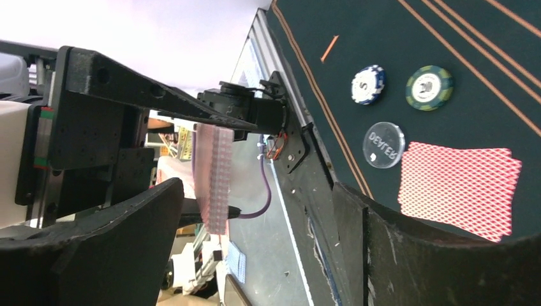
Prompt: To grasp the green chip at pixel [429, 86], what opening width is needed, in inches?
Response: 1.6in

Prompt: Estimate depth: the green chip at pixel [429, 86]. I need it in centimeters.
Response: 24.5cm

